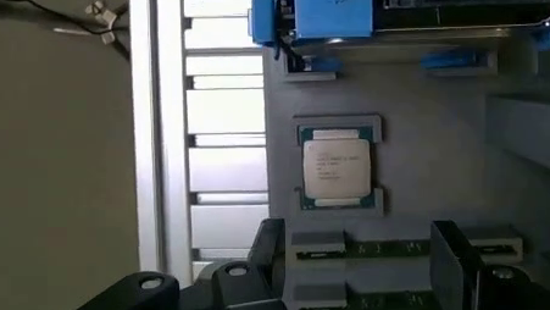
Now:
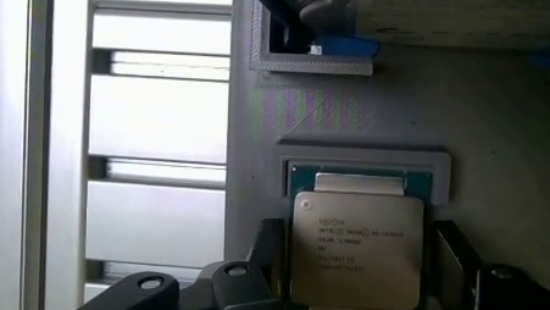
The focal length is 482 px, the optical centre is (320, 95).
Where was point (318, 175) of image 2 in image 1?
[315, 131]
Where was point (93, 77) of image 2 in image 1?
[187, 92]
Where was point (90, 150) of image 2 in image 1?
[189, 132]
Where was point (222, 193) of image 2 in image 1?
[264, 149]
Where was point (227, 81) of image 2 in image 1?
[262, 88]
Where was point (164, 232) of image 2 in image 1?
[233, 172]
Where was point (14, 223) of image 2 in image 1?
[150, 175]
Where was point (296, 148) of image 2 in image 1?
[302, 119]
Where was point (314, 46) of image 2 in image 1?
[307, 66]
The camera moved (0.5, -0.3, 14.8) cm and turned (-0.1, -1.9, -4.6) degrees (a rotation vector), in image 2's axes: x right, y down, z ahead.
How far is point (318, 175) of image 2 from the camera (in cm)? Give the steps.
Match in image 1: (315, 131)
Lens distortion: small
Corrected for the turn = (315, 131) rotated by (0.1, 1.9, 4.6) degrees = (328, 130)
Parallax in y = 130 - 175 = -45 px
Pixels from centre = 130 - 95 = 35 px
Depth = (focal length · move down - pixels from centre · move ahead) / parallax = (482 · (-0.3) - 35 · 14.8) / (-45) = (-144.6 - 518) / (-45) = -662.6 / (-45) = 14.7 cm
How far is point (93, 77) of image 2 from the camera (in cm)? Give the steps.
Match in image 1: (187, 92)
Lens distortion: small
Corrected for the turn = (187, 92) rotated by (0.1, 1.9, 4.6) degrees = (205, 81)
Parallax in x = 205 - 93 = 112 px
Pixels from centre = 205 - 320 = -115 px
Depth = (focal length · move right - pixels from centre · move ahead) / parallax = (482 · 0.5 - (-115) · 14.8) / 112 = (241 - (-1702)) / 112 = 1943 / 112 = 17.3 cm
